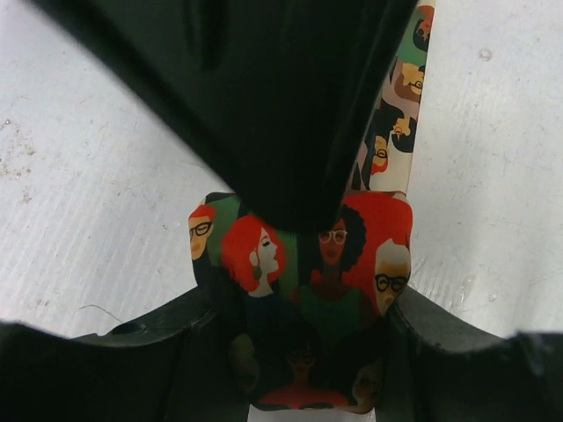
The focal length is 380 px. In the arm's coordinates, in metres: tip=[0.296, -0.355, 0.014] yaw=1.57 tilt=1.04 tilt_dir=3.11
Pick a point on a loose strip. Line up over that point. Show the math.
Loose strip: at (395, 115)
Spot straight below the gripper: (313, 259)
Offset right in the image: about 0.033 m
Offset up in the image: about 0.059 m
Image right, in the arm's axes = (cos(yaw), sin(yaw)) = (cos(1.57), sin(1.57)) = (0.001, 1.000)
Image up, in the arm's axes = (-sin(yaw), cos(yaw)) = (-1.000, 0.001)
Move = offset right * image right + offset up * image up = 0.033 * (0.001, 1.000) + 0.059 * (-1.000, 0.001) = (-0.059, 0.033) m
Target = tip + move = (0.296, -0.355) + (-0.059, 0.033) = (0.237, -0.322) m
Distance to move = sqrt((-0.059)^2 + 0.033^2) = 0.068 m
Lined up before the move (within 0.02 m)? 0.068 >= 0.02, so no
